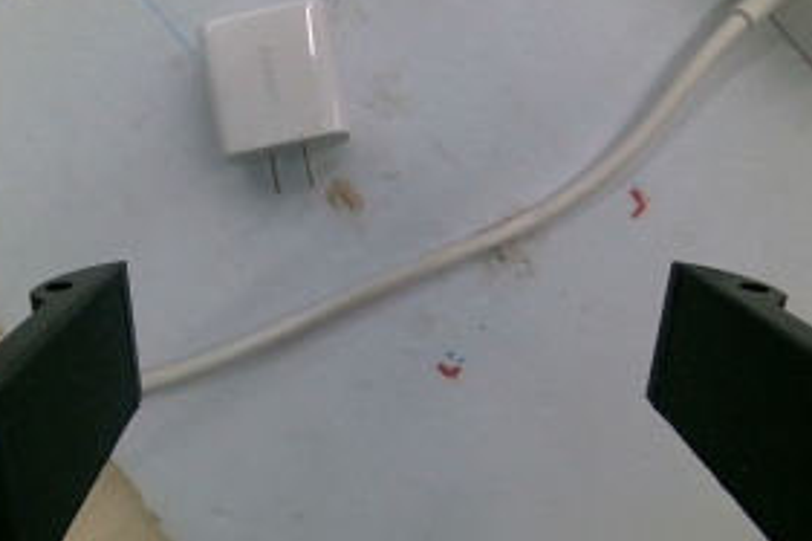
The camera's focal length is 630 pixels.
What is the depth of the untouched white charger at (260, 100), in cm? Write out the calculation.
Physical size ≈ 4.3 cm
Endpoints: (215, 109), (335, 86)
Size in pixels = √((335 − 215)² + (109 − 86)²) = 122 px
Distance = focal length × physical size / size in pixels = 630 × 4.3 / 122 = 22.2 cm
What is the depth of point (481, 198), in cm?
24.4
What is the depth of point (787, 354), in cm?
7.6
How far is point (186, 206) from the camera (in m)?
0.250
